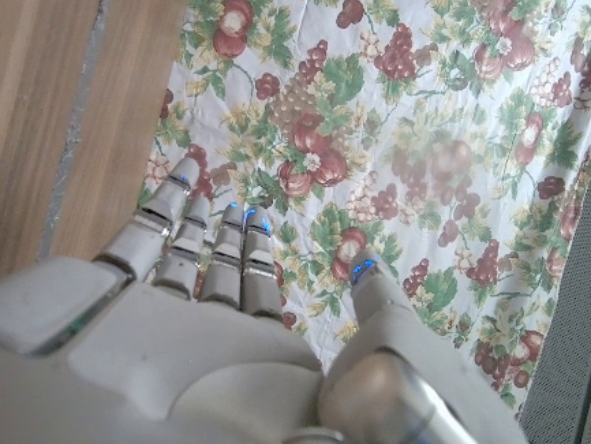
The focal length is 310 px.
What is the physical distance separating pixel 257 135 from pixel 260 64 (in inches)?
4.37

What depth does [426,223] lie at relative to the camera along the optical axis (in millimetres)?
624

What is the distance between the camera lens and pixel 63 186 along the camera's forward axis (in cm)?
23.5

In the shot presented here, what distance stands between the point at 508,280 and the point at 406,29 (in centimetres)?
50.7

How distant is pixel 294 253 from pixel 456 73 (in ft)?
1.428

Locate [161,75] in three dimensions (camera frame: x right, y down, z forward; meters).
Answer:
(-0.201, -0.201, 0.442)

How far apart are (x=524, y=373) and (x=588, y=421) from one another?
0.767m

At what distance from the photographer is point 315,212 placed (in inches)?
22.33

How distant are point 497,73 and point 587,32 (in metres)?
0.208

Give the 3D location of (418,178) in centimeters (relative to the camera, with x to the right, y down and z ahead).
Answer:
(22.9, -7.6, 61.2)

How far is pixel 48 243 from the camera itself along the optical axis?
9.11 inches

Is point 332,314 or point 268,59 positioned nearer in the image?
point 268,59

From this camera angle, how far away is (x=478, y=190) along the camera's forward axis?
646mm

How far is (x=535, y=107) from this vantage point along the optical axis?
2.172ft

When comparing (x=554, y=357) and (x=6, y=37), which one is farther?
(x=554, y=357)

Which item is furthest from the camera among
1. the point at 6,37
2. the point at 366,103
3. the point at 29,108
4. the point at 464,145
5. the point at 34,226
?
the point at 464,145

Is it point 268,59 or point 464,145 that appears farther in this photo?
point 464,145

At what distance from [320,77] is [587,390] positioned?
1389mm

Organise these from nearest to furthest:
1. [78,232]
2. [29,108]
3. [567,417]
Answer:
[29,108], [78,232], [567,417]

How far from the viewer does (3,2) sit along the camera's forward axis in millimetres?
139

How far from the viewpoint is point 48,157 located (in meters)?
0.204

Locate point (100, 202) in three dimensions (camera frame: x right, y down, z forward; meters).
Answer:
(-0.219, -0.020, 0.319)

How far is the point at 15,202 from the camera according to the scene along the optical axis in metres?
0.181
